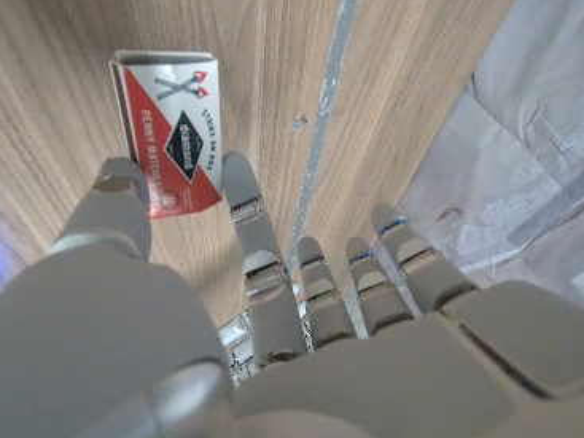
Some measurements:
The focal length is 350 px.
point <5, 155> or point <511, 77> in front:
point <5, 155>
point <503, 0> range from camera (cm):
40.8
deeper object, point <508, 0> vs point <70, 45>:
point <508, 0>
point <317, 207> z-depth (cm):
48.1
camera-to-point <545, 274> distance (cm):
48.4
